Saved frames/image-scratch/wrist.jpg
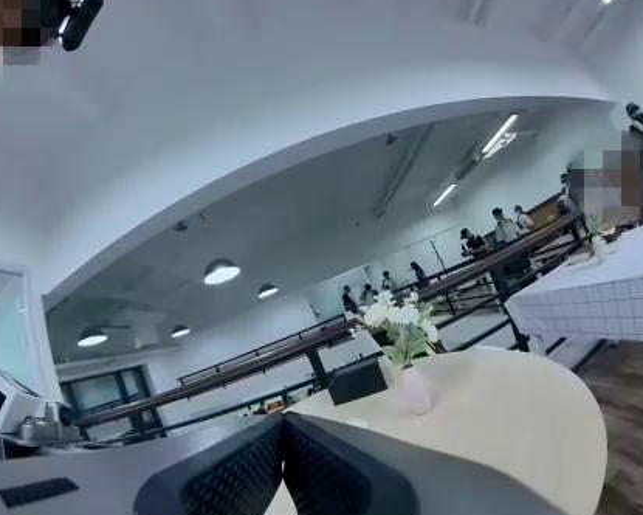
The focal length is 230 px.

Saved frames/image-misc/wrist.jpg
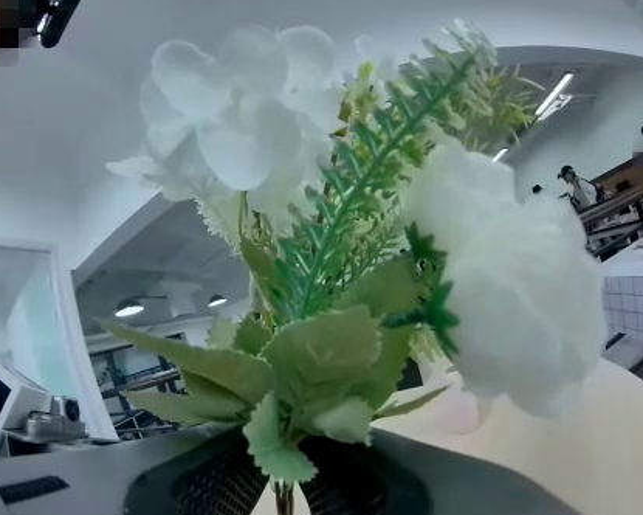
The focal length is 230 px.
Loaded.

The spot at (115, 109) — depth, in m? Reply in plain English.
It's roughly 1.32 metres from the lens.
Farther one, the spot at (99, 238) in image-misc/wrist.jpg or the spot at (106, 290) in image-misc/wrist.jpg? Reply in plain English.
The spot at (106, 290) in image-misc/wrist.jpg is the farther one.
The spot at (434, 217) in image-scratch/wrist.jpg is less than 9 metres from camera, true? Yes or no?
Yes
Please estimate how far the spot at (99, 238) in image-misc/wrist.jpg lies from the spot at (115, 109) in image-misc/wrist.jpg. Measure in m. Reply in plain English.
Just about 1.06 metres.
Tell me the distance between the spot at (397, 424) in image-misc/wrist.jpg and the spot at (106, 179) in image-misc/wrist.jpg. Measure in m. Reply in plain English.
I get 2.29 metres.
